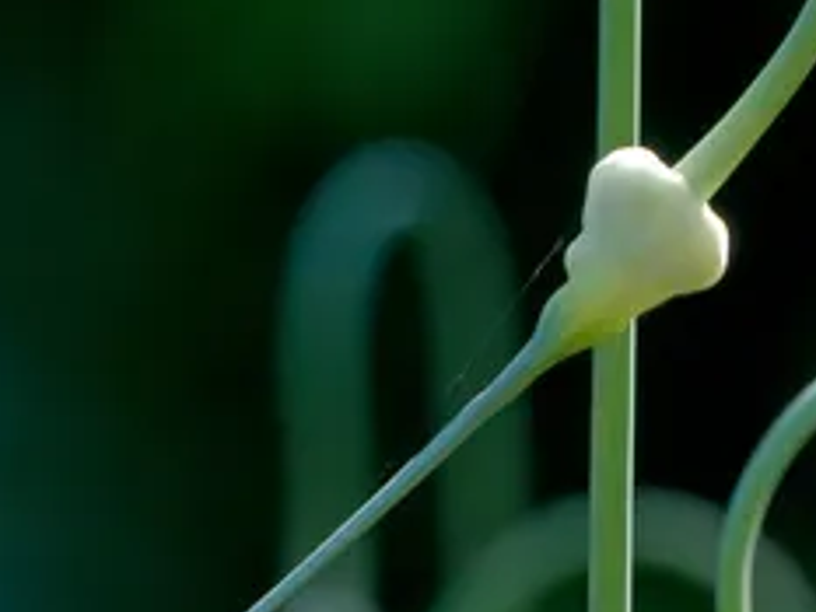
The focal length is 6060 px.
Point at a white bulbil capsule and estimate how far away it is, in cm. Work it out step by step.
Pixel: (635, 250)
Opposite edges: (565, 344), (684, 176)
Size in pixels = sqrt((684 - 565)^2 + (344 - 176)^2) = 206 px
Physical size: about 2.4 cm
Depth = focal length * physical size / size in pixels = 6060 * 2.4 / 206 = 70.6 cm
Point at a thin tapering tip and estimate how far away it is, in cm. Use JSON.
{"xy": [337, 540], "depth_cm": 65.6}
